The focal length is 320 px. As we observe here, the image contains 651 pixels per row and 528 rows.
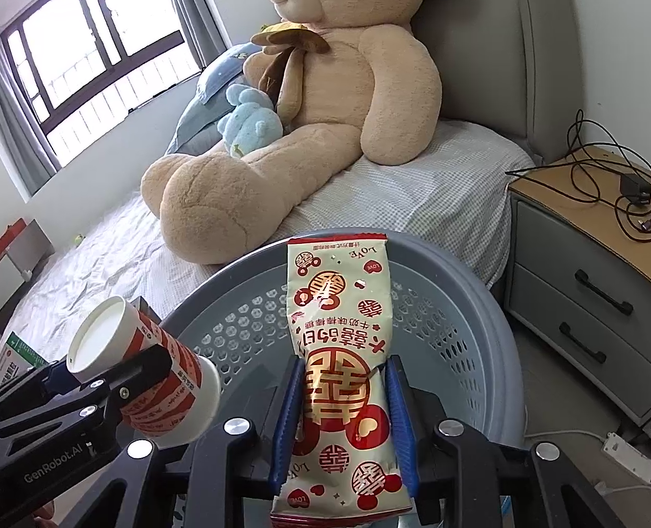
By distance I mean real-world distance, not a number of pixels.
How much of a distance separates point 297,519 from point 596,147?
0.877m

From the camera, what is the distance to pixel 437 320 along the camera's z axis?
0.203 meters

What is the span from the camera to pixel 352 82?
64.4 cm

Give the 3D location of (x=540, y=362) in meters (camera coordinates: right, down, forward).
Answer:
(0.530, 0.232, 0.636)

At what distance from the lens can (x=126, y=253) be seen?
31.66 inches

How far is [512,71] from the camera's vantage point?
505 millimetres

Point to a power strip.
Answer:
[630,454]

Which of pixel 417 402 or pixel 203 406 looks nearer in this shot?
pixel 417 402

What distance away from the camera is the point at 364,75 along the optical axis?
2.057 ft

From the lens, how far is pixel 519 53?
467 millimetres

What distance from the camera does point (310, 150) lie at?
24.56 inches

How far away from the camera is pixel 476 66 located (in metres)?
0.562

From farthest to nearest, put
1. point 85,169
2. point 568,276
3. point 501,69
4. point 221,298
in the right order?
point 85,169
point 501,69
point 568,276
point 221,298

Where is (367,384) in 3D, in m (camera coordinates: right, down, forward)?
(0.014, 0.041, 0.104)

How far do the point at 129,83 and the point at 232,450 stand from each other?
2.688 metres

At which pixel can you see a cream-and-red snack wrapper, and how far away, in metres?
(343,334), 0.117 metres

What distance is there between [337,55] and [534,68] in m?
0.432

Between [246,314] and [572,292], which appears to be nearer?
[246,314]

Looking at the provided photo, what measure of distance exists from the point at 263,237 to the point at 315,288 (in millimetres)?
383
